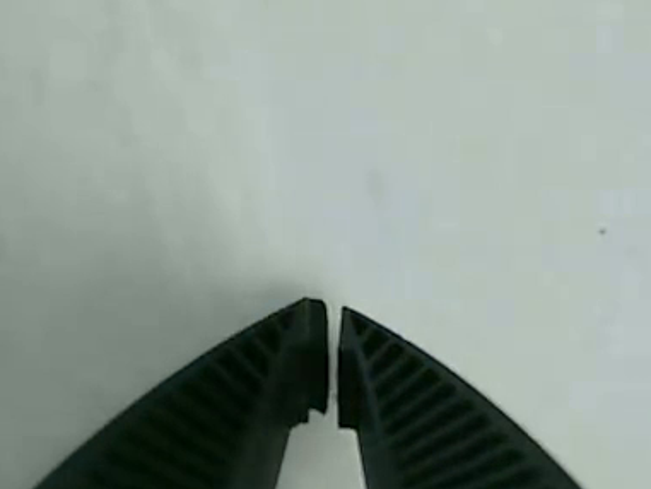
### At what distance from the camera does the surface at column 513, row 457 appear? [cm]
~9.4 centimetres

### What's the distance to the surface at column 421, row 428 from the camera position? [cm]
~9.9 centimetres

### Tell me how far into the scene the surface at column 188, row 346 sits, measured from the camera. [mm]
~125 millimetres

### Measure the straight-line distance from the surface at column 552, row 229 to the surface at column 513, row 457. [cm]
~4.7 centimetres

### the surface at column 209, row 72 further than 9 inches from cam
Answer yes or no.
no

